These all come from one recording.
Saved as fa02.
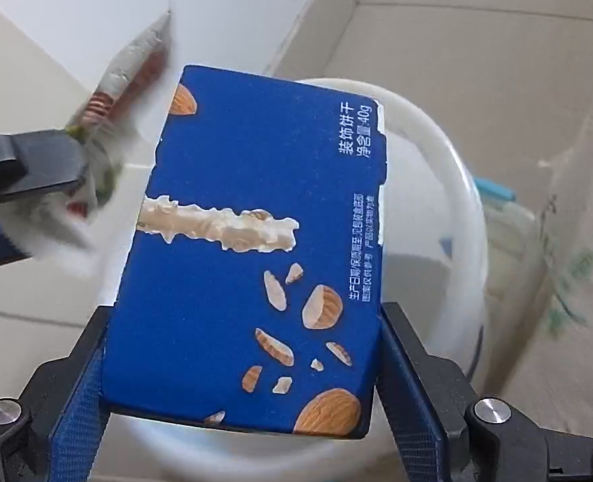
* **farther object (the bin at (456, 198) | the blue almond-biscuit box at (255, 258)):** the bin
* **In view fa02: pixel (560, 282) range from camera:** 4.5 inches
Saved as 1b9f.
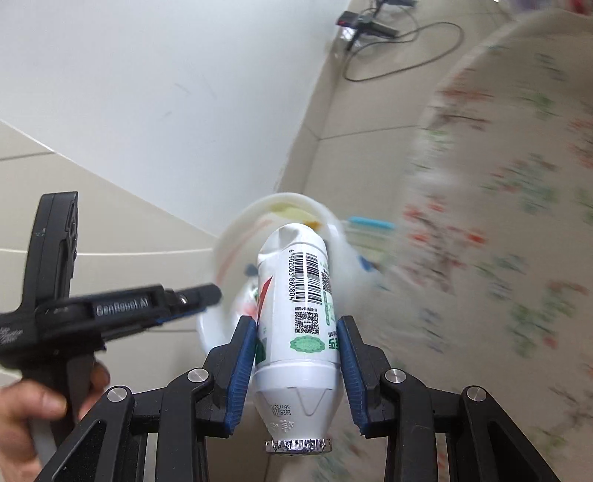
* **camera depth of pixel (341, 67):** 31.6 inches
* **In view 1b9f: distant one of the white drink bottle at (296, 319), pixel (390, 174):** pixel (390, 174)
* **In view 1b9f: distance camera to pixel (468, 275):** 4.4 inches
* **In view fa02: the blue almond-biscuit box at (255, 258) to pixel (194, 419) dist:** 1.6 inches
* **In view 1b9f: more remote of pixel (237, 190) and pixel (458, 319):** pixel (237, 190)
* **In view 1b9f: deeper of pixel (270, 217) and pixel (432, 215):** pixel (270, 217)
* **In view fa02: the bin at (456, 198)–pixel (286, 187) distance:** 2.7 inches
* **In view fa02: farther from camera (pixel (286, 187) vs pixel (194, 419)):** pixel (286, 187)
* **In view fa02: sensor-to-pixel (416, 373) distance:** 3.5 inches
